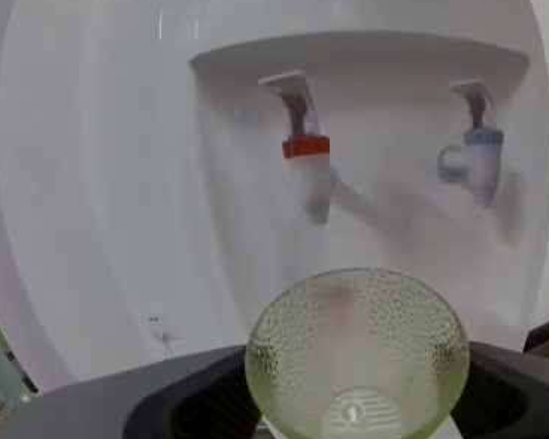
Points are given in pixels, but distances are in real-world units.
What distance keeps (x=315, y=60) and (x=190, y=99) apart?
0.288 ft

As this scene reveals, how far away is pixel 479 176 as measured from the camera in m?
0.10

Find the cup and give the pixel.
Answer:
(357,365)

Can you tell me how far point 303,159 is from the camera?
12.3 centimetres

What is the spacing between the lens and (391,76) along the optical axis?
12.6cm

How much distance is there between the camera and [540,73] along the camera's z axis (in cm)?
8.0

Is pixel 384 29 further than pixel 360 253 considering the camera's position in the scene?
No

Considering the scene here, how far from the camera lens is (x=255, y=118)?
151mm

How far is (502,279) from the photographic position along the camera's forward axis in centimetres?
14.1

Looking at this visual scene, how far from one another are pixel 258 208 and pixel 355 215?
7.2 centimetres

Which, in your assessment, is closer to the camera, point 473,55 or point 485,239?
point 473,55

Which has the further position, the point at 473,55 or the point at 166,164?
the point at 166,164

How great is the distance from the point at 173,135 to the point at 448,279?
0.837 ft

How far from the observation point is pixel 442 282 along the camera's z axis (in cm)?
15.9

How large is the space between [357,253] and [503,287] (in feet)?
0.55

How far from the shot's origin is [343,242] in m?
0.17

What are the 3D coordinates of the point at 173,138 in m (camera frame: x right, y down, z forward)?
(-0.074, -0.057, 0.164)

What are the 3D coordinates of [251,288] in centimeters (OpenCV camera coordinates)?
(-2.1, 5.8, 19.3)
